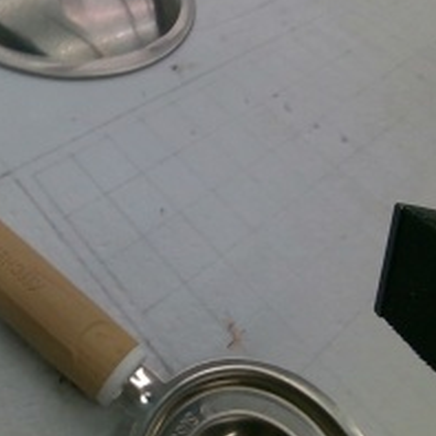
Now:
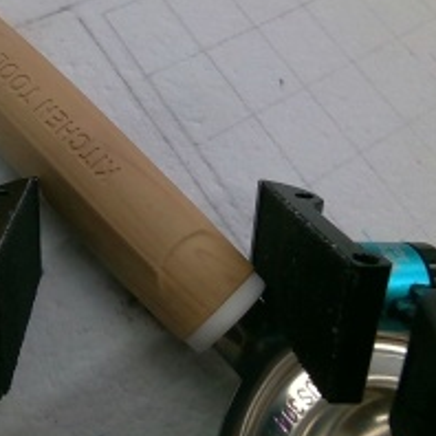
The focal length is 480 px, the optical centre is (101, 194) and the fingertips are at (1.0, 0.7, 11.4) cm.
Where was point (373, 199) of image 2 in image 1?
[231, 287]
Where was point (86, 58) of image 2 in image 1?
[23, 208]
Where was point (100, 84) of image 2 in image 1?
[33, 226]
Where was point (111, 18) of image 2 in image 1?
[39, 178]
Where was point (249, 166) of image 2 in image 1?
[142, 273]
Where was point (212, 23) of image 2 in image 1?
[111, 173]
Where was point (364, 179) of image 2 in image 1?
[224, 274]
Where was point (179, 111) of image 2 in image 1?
[90, 239]
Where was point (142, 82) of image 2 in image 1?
[62, 221]
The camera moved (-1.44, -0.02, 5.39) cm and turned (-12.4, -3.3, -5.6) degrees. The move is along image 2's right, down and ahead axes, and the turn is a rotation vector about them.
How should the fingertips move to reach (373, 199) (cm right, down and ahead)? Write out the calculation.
Match in image 1: (231, 287)
Lens distortion: small
Corrected for the turn = (231, 287) rotated by (12.4, 3.3, 5.6) degrees = (253, 196)
Shift in x = 253 - 373 = -120 px
Pixels from centre = 253 - 101 = 152 px
Depth = (focal length × move right - pixels from centre × move ahead) / shift = (480 × (-1.44) - 152 × 5.39) / (-120) = (-691.2 - 819.28) / (-120) = -1510.48 / (-120) = 12.6 cm
Right of the camera = (x - centre x) × depth / focal length = (373 - 101) × 12.6 / 480 = 7.1 cm
Down from the camera = (y - centre y) × depth / focal length = (199 - 194) × 12.6 / 480 = 0.1 cm
Offset = (right, down, depth) - fingertips = (7.1, 0.1, 12.6) - (1.0, 0.7, 11.4) = (6.1, -0.6, 1.2) cm
Between the fingers? no
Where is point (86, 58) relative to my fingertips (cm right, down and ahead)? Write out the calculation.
Match in image 1: (23, 208)
Lens distortion: small
Corrected for the turn = (23, 208) rotated by (12.4, 3.3, 5.6) degrees = (54, 97)
Shift in y = 97 - 58 = 39 px
Pixels from centre = 97 - 194 = -97 px
Depth = (focal length × move down - pixels from centre × move ahead) / shift = (480 × (-0.02) - (-97) × 5.39) / 39 = (-9.6 - (-522.83)) / 39 = 513.23 / 39 = 13.2 cm
Right of the camera = (x - centre x) × depth / focal length = (86 - 101) × 13.2 / 480 = -0.4 cm
Down from the camera = (y - centre y) × depth / focal length = (58 - 194) × 13.2 / 480 = -3.7 cm
Offset = (right, down, depth) - fingertips = (-0.4, -3.7, 13.2) - (1.0, 0.7, 11.4) = (-1.4, -4.4, 1.8) cm
Between the fingers? no
